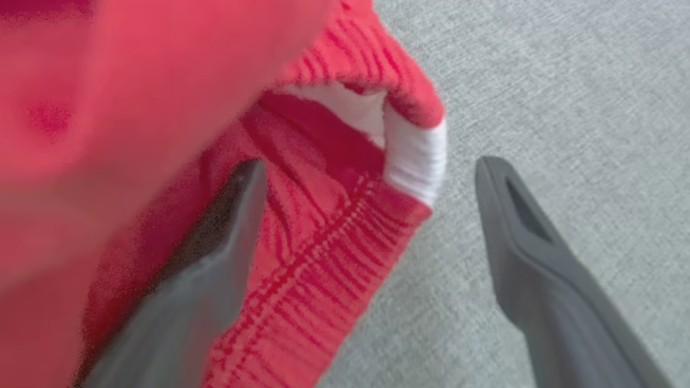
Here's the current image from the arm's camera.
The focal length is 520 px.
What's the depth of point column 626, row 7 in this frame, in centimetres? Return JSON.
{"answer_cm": 19.2}
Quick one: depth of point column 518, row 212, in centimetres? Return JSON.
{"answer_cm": 8.8}
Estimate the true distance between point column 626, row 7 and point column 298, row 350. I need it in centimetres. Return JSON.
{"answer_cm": 18.4}
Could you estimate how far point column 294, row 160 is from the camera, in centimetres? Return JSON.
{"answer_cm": 11.5}
